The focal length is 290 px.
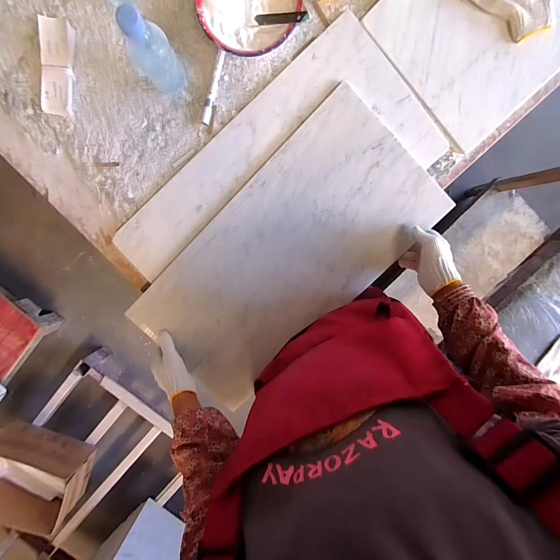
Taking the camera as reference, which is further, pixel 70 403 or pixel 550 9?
pixel 70 403

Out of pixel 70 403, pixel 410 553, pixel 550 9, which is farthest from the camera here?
pixel 70 403

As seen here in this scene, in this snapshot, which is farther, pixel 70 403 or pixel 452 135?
pixel 70 403

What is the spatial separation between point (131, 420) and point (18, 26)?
1681 millimetres

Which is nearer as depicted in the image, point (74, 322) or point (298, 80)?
point (298, 80)

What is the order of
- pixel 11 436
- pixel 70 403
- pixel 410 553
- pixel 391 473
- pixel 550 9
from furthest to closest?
pixel 70 403
pixel 11 436
pixel 550 9
pixel 391 473
pixel 410 553

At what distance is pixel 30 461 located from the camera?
133.5 cm

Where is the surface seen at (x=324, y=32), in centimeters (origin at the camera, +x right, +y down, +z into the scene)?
(7.9, -44.4, 51.9)

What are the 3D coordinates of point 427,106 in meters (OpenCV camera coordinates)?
(0.272, -0.320, 0.534)

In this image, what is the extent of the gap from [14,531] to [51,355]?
99.6 centimetres

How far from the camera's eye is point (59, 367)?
159.7 cm

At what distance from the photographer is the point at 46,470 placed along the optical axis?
1.378m

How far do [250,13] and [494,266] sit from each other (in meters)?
1.256

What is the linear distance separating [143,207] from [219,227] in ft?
0.522

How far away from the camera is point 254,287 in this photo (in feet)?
1.905

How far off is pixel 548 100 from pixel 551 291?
54.23 inches

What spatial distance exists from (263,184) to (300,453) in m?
0.448

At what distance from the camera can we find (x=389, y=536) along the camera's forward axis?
161 mm

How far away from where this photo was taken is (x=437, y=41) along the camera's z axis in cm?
51.5

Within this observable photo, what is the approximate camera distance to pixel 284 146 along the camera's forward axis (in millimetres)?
538

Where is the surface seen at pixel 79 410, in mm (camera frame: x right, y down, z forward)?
(-1091, 712, 1576)

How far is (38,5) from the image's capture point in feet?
1.710

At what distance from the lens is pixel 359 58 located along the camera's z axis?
0.518m
